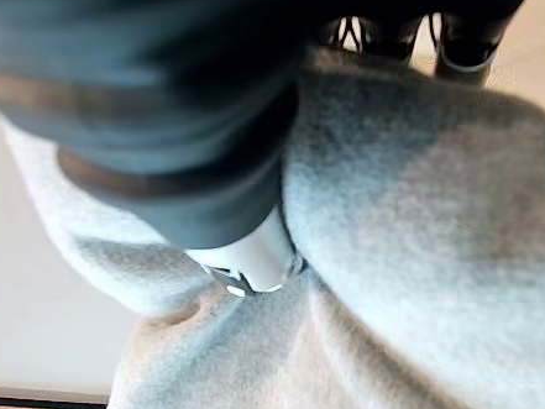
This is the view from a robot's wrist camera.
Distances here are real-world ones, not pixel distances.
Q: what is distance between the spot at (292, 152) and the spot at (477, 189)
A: 1.4 inches
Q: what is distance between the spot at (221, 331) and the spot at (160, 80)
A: 3.3 inches
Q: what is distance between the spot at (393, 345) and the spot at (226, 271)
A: 1.8 inches
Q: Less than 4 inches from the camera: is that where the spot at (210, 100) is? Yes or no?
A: yes
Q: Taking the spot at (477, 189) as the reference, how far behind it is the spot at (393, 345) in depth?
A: 1.0 inches
